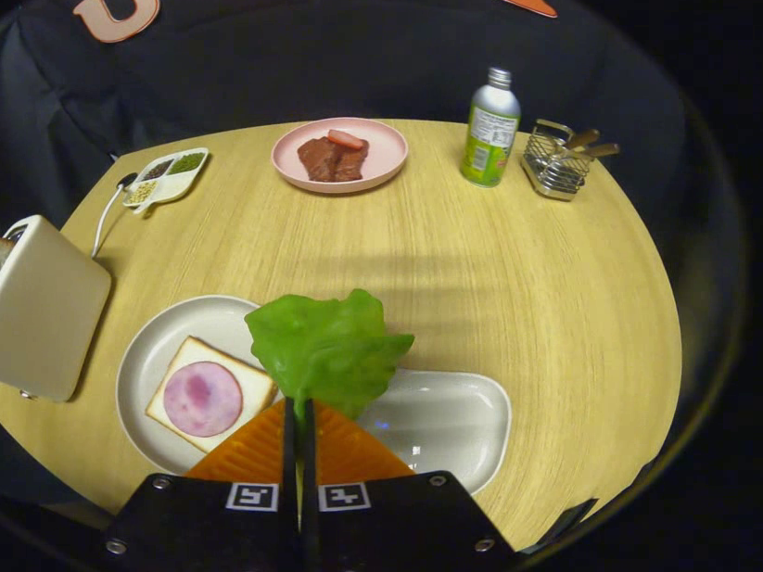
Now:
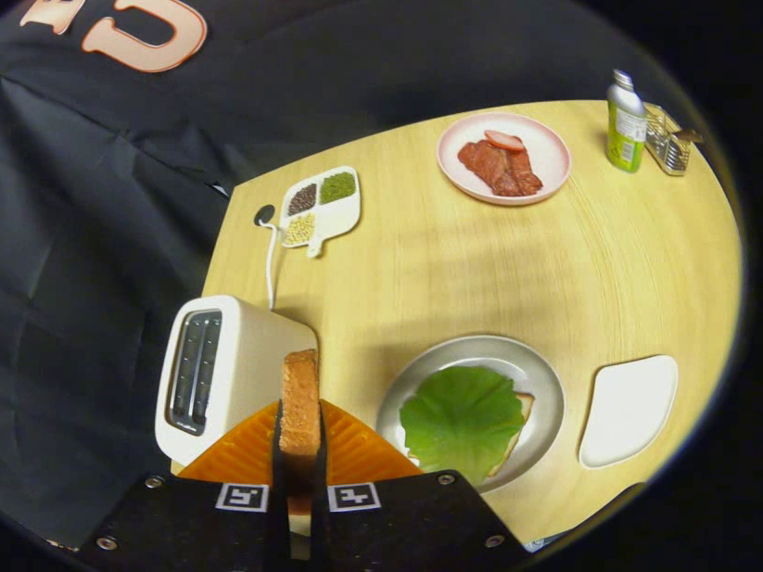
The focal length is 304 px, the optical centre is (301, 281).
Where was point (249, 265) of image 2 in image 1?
[93, 218]
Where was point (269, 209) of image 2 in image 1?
[133, 175]
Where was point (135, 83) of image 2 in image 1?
[88, 49]
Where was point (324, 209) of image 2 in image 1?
[166, 178]
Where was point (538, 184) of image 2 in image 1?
[355, 177]
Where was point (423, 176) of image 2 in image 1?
[261, 163]
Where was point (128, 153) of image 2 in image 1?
[53, 107]
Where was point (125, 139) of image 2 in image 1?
[56, 95]
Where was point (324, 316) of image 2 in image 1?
[126, 267]
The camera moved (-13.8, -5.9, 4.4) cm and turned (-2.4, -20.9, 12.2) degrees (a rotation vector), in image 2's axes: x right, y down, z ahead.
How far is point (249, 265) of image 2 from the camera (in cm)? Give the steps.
Same point in image 1: (93, 218)
Lens distortion: too large to triangulate
Depth: about 58.5 cm
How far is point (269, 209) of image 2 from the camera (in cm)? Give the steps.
Same point in image 1: (133, 175)
Lens distortion: too large to triangulate
Depth: about 63.1 cm
